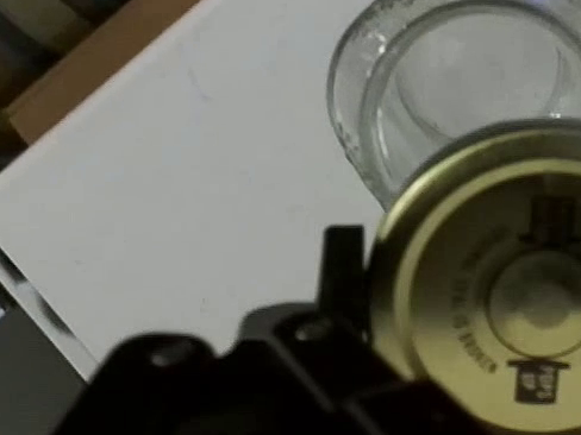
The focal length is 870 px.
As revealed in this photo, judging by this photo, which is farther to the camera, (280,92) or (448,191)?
(280,92)

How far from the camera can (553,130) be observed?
0.147 m

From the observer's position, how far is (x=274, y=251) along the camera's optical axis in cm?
41.1

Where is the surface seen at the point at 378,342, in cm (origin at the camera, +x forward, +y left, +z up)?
(15.6, -1.6, -2.2)

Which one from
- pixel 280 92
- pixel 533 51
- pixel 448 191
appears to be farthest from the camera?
pixel 280 92

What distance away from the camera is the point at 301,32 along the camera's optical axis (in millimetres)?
380

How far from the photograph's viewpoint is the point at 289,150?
1.298 feet

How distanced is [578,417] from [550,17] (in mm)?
87

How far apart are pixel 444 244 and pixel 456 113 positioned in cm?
5.1

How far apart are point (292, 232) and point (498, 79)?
224 millimetres

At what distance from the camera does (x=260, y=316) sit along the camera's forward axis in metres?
0.129

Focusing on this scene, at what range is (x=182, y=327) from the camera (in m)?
0.433

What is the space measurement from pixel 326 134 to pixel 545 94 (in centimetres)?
20.8

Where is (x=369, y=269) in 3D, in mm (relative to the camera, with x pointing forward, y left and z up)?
(155, -14, -9)

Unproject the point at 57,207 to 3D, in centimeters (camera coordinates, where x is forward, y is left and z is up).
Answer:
(43.1, 10.9, 0.5)

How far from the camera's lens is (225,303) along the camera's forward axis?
424 millimetres

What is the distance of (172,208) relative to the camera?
0.417 meters

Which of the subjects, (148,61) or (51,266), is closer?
(148,61)

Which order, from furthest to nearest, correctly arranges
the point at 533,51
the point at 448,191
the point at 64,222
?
the point at 64,222, the point at 533,51, the point at 448,191

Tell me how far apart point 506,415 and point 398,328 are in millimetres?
25

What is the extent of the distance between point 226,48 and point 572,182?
265 millimetres

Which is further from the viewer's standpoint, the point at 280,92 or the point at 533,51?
the point at 280,92

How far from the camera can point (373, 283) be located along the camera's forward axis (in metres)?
0.154
